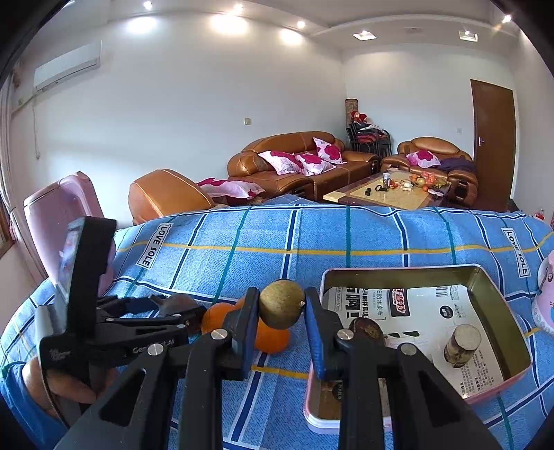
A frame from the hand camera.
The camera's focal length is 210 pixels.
Distance of the point at (238, 169) from the lens in m?
2.28
the point at (451, 157) or the point at (360, 261) nearer to camera
point at (360, 261)
Report the depth value at the point at (100, 252). (Unit: m)
0.11
Camera distance of the point at (398, 292) in m?
0.21
How far from the camera would you say the point at (198, 114) is in m?
1.96
How far is it from the point at (360, 261) over to the point at (198, 114) in m?
2.43
